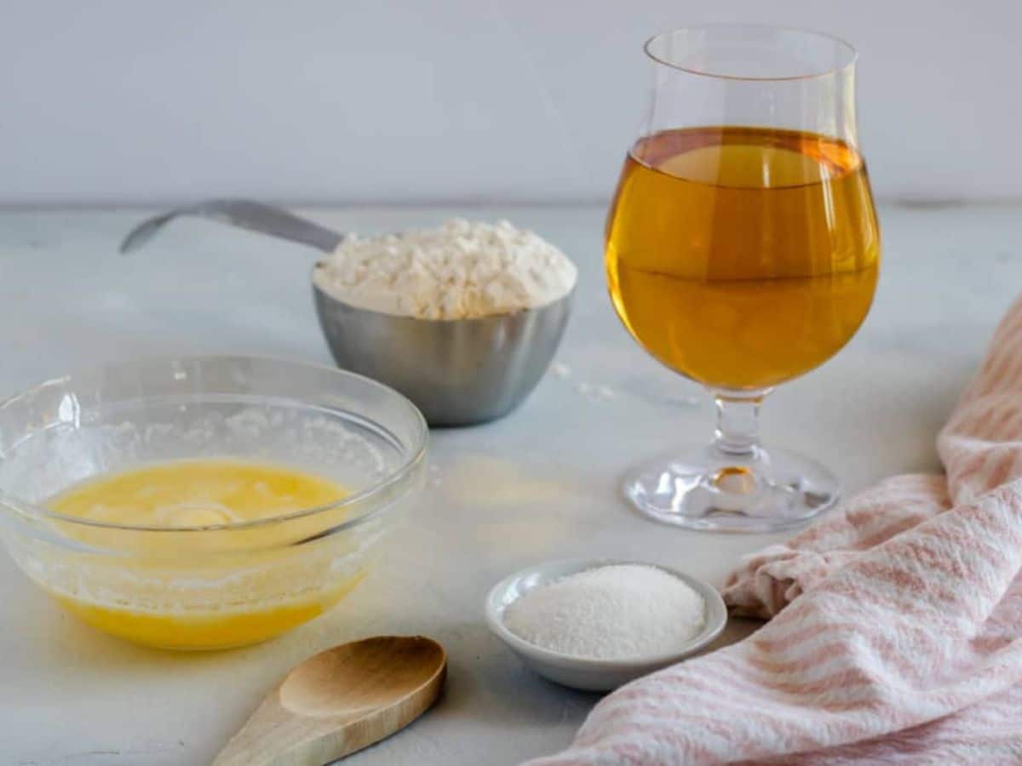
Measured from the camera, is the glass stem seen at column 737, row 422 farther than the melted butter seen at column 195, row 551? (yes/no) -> yes
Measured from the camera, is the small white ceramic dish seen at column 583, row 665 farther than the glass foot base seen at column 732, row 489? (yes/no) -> no
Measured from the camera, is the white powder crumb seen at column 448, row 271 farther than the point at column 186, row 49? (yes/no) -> no
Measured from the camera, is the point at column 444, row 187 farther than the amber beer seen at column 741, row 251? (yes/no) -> yes
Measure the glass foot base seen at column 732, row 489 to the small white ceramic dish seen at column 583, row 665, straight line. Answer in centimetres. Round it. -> 17 centimetres
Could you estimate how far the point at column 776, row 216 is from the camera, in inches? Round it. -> 36 inches
